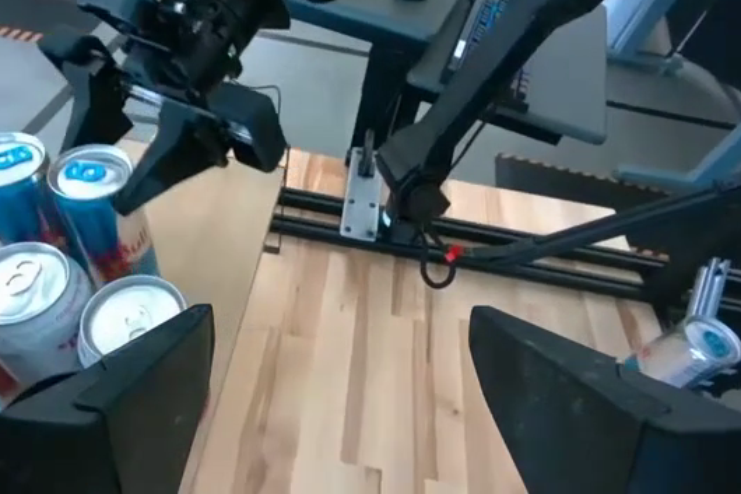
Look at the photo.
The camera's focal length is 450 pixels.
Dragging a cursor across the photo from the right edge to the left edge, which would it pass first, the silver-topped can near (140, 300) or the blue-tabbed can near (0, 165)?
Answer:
the silver-topped can
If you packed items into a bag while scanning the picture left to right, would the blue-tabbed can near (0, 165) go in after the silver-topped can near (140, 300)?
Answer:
no
